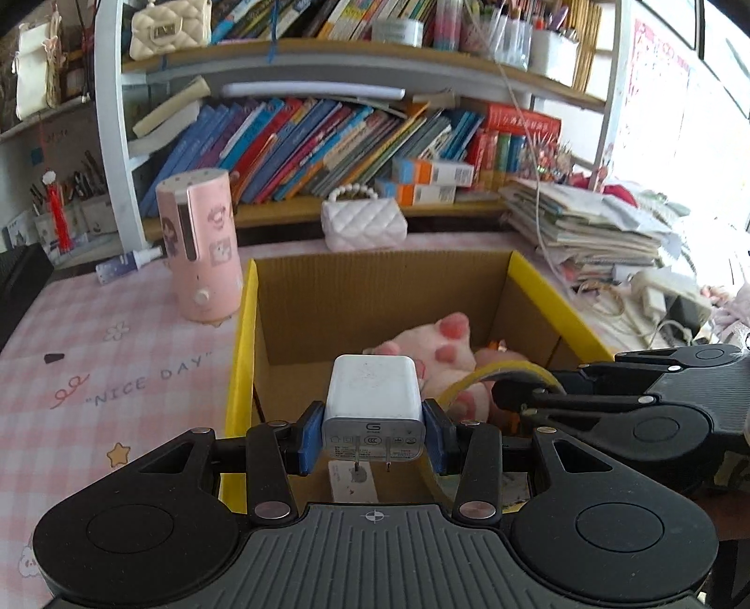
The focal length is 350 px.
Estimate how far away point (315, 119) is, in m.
0.524
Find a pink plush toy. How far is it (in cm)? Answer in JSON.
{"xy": [438, 347], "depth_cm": 26.5}
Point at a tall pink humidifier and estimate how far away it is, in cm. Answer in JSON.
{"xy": [193, 199], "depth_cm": 29.2}
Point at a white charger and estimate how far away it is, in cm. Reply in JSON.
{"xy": [373, 404], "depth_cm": 12.7}
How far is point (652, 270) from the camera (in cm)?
47.1
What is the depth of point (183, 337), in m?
0.358
